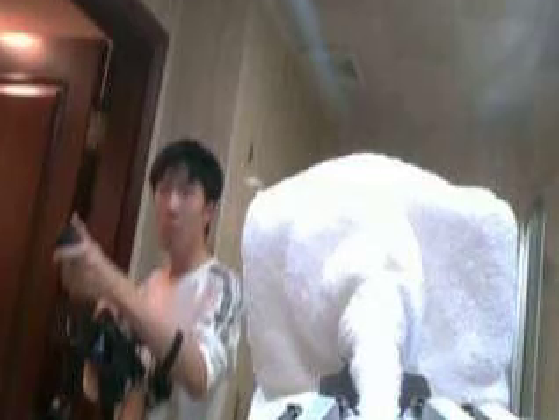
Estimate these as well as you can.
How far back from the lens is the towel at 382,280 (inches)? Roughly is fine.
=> I'd say 8 in.
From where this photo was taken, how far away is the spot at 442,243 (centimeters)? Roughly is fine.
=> 24 cm from the camera.
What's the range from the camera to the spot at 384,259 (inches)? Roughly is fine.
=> 8 in.
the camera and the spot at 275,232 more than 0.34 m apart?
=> No
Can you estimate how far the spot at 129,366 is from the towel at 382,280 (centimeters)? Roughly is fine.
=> It comes to 136 cm.
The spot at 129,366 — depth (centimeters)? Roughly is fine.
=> Roughly 148 cm.
